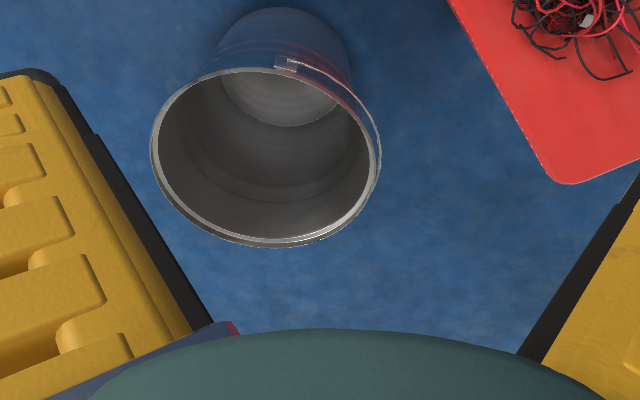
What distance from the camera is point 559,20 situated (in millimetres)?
346

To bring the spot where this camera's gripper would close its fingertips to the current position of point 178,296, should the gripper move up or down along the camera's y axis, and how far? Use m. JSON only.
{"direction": "down", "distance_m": 0.018}

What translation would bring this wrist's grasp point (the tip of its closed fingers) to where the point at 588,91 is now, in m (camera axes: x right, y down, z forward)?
(0.177, -0.068, 0.259)

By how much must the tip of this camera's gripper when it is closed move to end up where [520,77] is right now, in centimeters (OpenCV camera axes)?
(12.9, -7.7, 25.5)

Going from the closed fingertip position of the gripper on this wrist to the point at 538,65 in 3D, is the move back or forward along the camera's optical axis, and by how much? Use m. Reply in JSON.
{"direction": "forward", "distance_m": 0.248}

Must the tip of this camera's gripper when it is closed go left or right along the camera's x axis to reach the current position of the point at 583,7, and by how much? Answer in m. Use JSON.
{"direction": "right", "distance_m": 0.149}

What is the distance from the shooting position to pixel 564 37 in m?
0.35

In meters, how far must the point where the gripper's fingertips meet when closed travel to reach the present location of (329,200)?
0.67

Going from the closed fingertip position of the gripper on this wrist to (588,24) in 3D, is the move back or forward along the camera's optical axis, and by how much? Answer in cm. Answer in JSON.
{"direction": "forward", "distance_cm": 22.2}

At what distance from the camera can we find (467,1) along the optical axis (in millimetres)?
341

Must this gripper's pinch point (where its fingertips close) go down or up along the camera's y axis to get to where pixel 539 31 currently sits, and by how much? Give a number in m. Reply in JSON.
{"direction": "up", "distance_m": 0.101}

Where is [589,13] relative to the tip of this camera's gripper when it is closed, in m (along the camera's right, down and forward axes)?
(0.157, -0.108, 0.218)

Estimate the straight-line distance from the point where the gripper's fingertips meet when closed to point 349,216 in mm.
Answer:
624

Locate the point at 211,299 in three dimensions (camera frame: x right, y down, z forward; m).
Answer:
(-0.249, 0.229, 1.270)

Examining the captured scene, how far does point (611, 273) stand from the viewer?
82mm

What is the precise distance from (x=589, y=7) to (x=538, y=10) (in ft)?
0.11

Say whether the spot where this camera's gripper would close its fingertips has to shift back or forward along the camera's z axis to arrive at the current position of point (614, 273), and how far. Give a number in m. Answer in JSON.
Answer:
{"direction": "back", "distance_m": 0.036}

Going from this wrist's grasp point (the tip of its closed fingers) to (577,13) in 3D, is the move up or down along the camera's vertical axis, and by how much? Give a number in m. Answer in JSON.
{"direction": "up", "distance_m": 0.106}

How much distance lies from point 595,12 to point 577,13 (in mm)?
14
